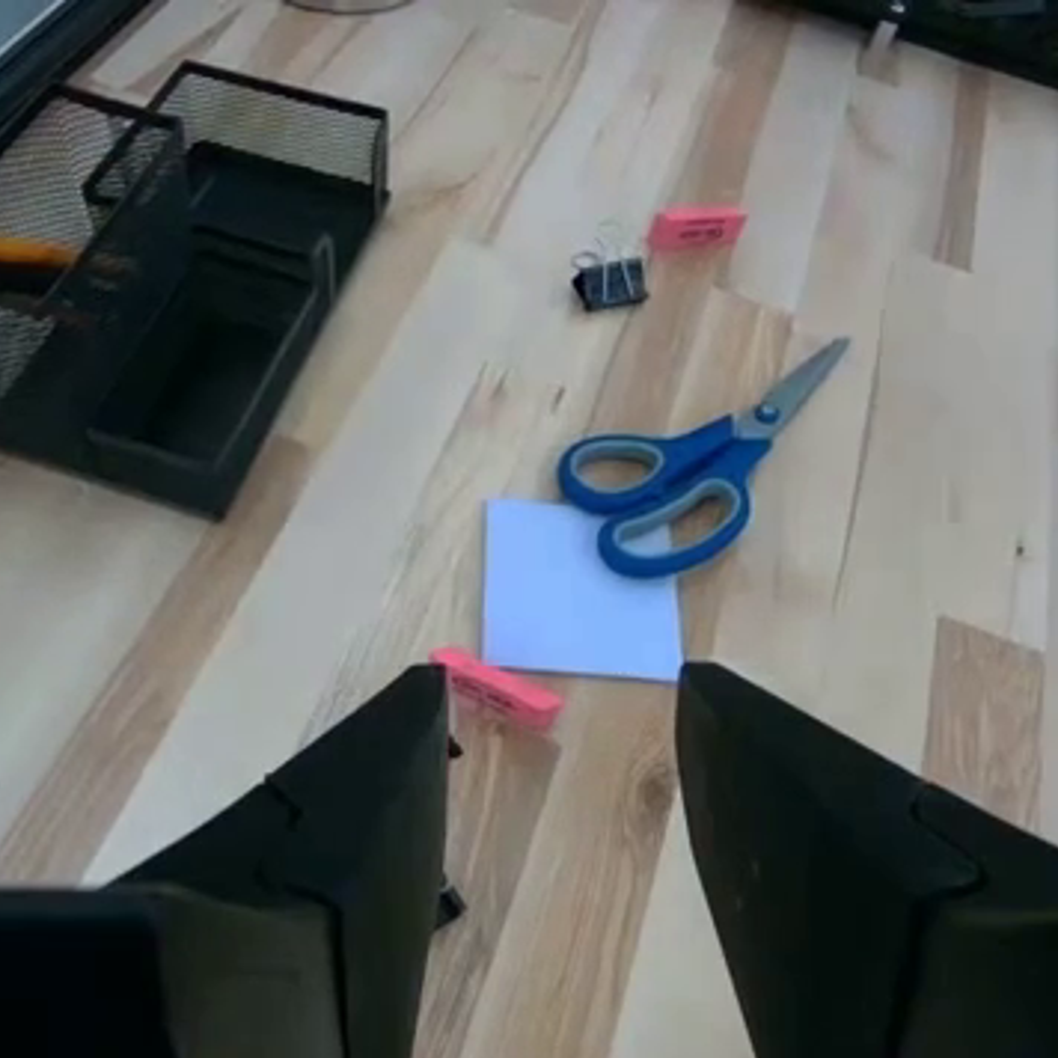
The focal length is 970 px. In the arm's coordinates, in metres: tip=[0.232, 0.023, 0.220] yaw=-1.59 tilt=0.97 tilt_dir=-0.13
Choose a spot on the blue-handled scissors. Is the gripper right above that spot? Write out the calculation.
Blue-handled scissors: at (696, 474)
Where the gripper would land: (399, 1030)
Gap right in the image ≈ 0.113 m
Gap up in the image ≈ 0.213 m
Image right, in the arm's axes = (cos(yaw), sin(yaw)) = (cos(-1.59), sin(-1.59)) = (-0.019, -1.000)
Image up, in the arm's axes = (-sin(yaw), cos(yaw)) = (1.000, -0.019)
Move = gap right × image right + gap up × image up = 0.113 × (-0.019, -1.000) + 0.213 × (1.000, -0.019) = (0.211, -0.117) m
New position = tip + move = (0.232, 0.023) + (0.211, -0.117) = (0.443, -0.094) m
Length of the move = √(0.211² + (-0.117)²) = 0.241 m
Lined up (within 0.02 m)? 0.241 ≥ 0.02, so no
